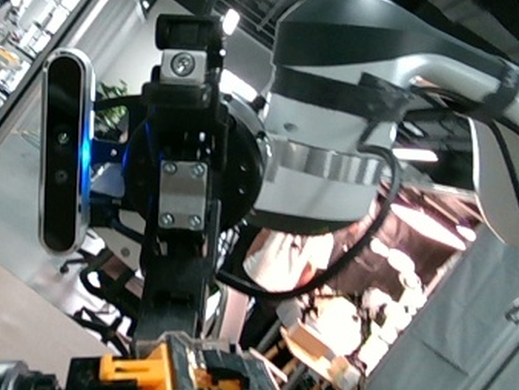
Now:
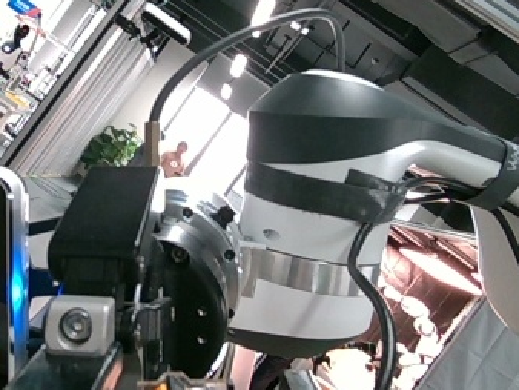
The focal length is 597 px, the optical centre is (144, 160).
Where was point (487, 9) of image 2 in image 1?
out of view
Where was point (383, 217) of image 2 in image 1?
moved
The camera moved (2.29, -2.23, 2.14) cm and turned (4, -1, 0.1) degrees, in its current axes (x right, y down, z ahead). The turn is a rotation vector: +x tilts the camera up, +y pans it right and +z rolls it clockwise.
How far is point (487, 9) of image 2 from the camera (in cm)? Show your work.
Match in image 1: out of view, so can't triangulate
Depth by eye ≈ 130.0 cm
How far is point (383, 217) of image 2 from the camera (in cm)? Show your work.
Match in image 1: it moved, so can't triangulate
Depth by eye ≈ 37.5 cm
